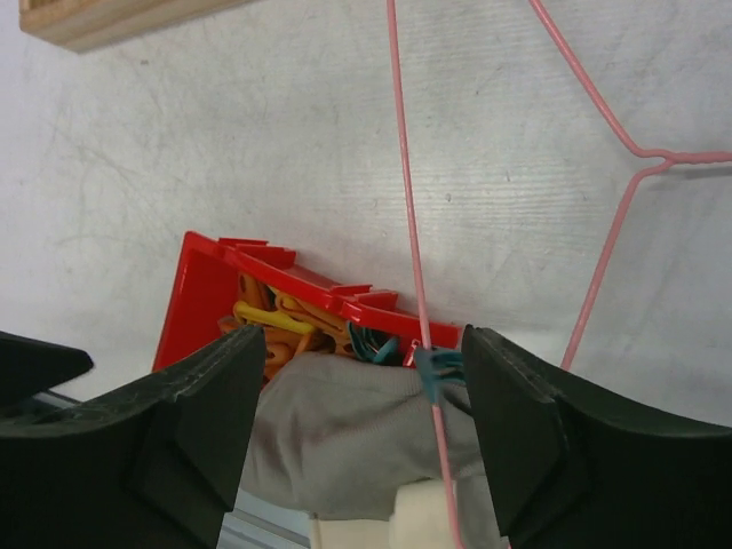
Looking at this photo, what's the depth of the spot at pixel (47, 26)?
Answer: 411 mm
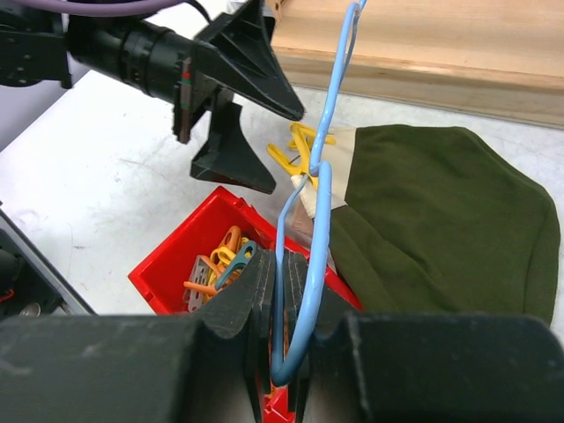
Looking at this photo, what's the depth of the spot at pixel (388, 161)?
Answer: 369 mm
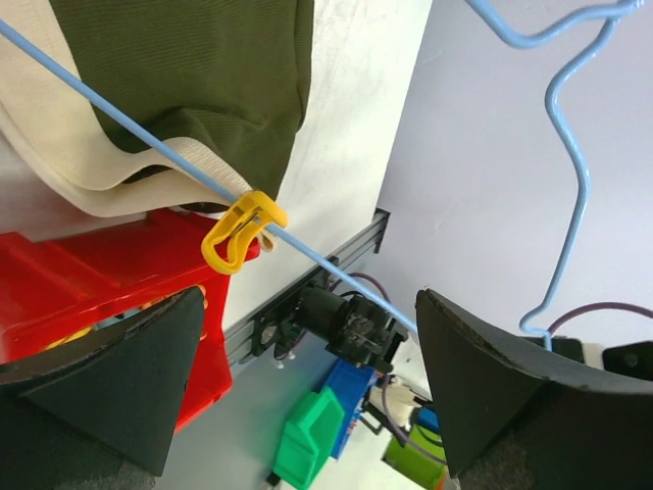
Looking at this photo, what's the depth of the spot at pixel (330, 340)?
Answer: 514 mm
